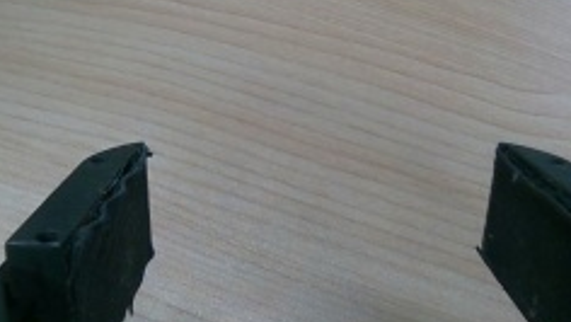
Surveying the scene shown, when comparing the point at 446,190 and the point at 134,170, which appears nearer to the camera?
the point at 134,170

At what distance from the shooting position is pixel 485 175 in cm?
15.5

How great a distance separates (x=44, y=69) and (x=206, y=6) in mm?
61

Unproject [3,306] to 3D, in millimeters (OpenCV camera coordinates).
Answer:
(-33, 17, 61)

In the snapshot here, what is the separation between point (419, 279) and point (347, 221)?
0.024 m

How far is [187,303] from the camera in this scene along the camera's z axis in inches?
5.10

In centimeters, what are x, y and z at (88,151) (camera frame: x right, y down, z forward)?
(-5.8, -0.3, 15.3)

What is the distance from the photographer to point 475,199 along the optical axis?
151mm

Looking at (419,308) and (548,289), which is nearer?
(548,289)

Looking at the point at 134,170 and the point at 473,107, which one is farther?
the point at 473,107

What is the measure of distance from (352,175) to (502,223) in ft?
0.200

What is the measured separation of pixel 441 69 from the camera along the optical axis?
0.589 ft

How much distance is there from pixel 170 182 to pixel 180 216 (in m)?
0.012

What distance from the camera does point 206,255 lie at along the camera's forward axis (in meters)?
0.137

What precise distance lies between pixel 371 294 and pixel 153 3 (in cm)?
13.0

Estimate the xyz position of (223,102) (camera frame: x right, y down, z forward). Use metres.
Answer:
(-0.020, -0.019, 0.166)

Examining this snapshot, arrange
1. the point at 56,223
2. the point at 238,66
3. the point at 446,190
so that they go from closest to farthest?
the point at 56,223, the point at 446,190, the point at 238,66

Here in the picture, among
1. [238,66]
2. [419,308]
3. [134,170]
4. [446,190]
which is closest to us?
[134,170]

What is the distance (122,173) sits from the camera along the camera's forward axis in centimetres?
8.7

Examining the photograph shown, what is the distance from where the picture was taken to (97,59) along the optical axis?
175 millimetres

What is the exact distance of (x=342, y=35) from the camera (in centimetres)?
18.7

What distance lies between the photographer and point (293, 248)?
139 millimetres

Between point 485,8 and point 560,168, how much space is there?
0.130 metres
